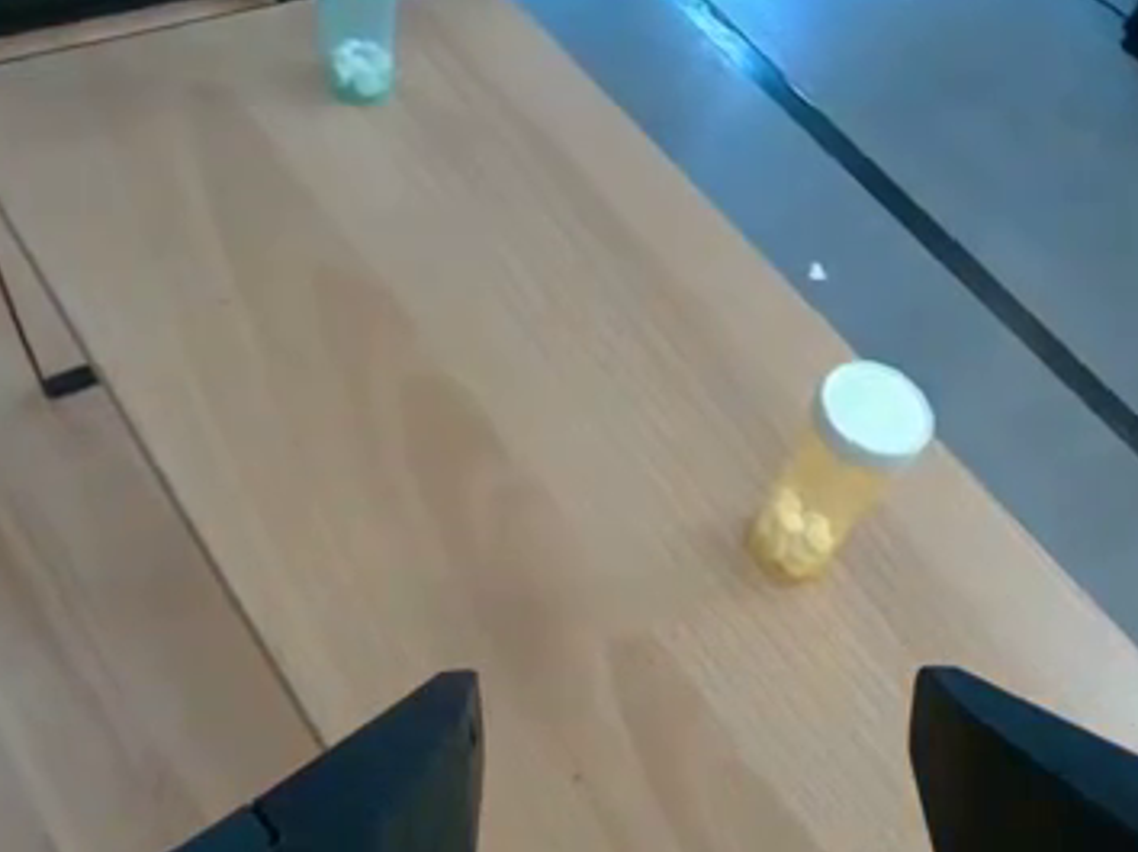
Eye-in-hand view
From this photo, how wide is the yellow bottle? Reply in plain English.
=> Somewhere near 23 millimeters.
